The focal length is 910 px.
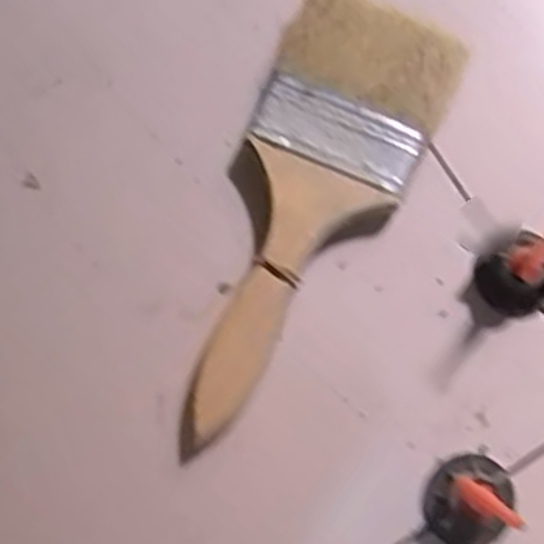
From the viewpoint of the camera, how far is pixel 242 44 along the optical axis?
388 mm

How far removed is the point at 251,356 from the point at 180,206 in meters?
0.070

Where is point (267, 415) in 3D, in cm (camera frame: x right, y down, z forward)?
(-0.2, 5.5, 35.2)

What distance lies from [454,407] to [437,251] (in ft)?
0.203

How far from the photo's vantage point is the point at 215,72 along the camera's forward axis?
0.386 m

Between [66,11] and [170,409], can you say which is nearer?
[170,409]

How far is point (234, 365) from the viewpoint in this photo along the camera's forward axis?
1.138 feet

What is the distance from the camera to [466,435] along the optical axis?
34.7 cm

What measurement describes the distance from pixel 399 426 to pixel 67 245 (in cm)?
15.0

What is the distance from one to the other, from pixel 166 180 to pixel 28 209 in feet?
0.185

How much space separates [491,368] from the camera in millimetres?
352

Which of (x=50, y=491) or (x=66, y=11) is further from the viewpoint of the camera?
(x=66, y=11)

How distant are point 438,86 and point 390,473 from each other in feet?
0.498

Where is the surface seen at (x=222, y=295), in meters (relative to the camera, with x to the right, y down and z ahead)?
(-0.020, 0.009, 0.364)

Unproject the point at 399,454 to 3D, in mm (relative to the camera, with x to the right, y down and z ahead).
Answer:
(49, 70, 347)

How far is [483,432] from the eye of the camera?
13.65 inches

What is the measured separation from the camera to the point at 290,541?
1.124 feet

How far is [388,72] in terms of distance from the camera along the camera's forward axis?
359mm

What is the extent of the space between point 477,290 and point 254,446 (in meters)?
0.106

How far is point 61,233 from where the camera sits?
37.2 centimetres

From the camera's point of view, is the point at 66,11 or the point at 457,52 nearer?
the point at 457,52
